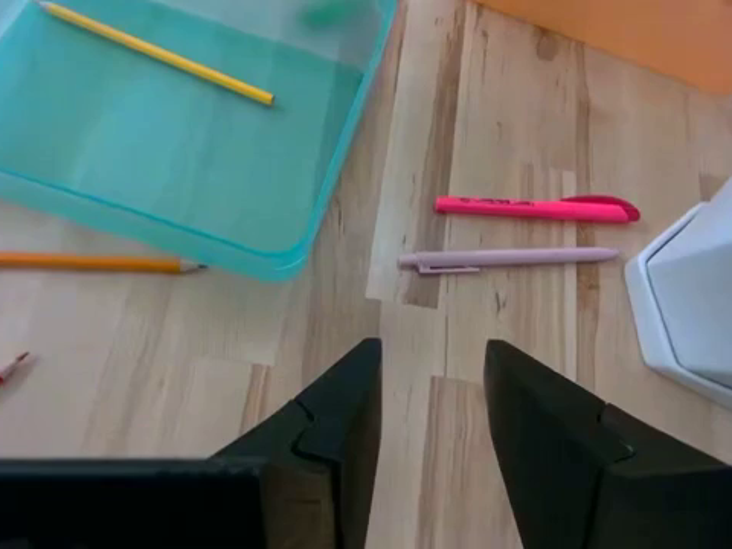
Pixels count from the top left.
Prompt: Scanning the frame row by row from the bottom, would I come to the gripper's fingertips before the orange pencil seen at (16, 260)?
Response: Yes.

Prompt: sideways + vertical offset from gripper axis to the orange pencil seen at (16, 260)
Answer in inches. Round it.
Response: The sideways and vertical offset from the gripper's axis to the orange pencil seen at (16, 260) is 9 inches left and 1 inch down.

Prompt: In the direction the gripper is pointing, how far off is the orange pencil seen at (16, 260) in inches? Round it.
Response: Moving straight along its axis, the tool tip reaches the level of the orange pencil seen at (16, 260) after 6 inches.

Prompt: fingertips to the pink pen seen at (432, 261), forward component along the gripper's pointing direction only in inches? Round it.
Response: Depth-wise, along the approach, the pink pen seen at (432, 261) lies in front of the fingers by 8 inches.

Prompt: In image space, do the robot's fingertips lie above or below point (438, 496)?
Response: In the photo, the robot's fingertips are above point (438, 496).

